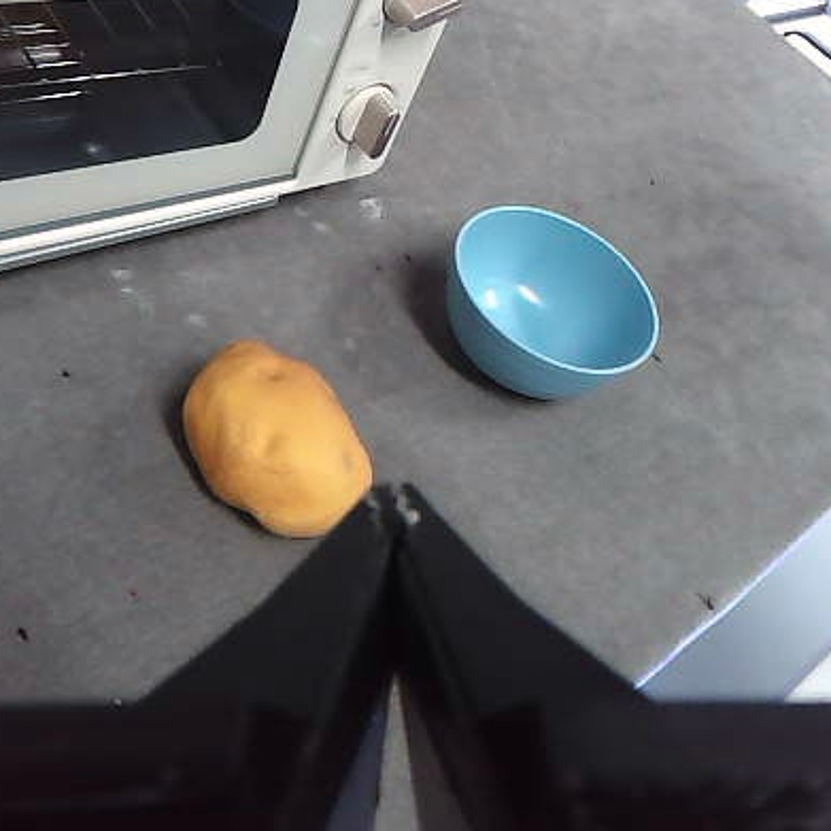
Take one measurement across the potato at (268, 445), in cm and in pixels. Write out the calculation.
True span ≈ 6.8 cm
Edge pixels: (217, 497), (328, 386)
Span in pixels = √((328 - 217)² + (497 - 386)²) = 157 px
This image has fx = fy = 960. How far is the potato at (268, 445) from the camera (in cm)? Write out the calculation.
Distance = focal length × true span / span in pixels = 960 × 6.8 / 157 = 41.6 cm
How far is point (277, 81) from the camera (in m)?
0.47
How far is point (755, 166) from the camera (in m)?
0.79
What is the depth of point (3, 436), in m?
0.41
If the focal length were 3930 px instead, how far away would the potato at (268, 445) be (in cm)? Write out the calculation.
Distance = focal length × true span / span in pixels = 3930 × 6.8 / 157 = 170.2 cm
